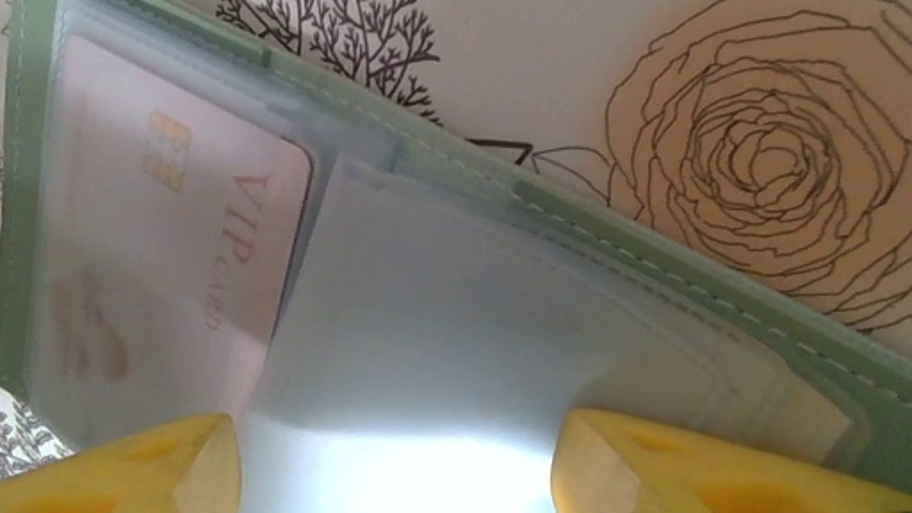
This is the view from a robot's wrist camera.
**Question:** Should the jaws be shifted right to match up with the dull-green card holder at (902, 440)? (yes/no)
**Answer:** Yes.

**Question:** Is the pale pink credit card at (173, 200) on the gripper's right or left side?
**Answer:** left

**Question:** How far does the TCP still need to travel forward to reach the level of the pale pink credit card at (173, 200) (cm)? Digits only.
**Answer:** 3.2

**Question:** Up-down offset from the TCP line to the pale pink credit card at (173, 200), per the wrist camera (cm)? Digits only. Count down as positive.
**Answer:** -2.0

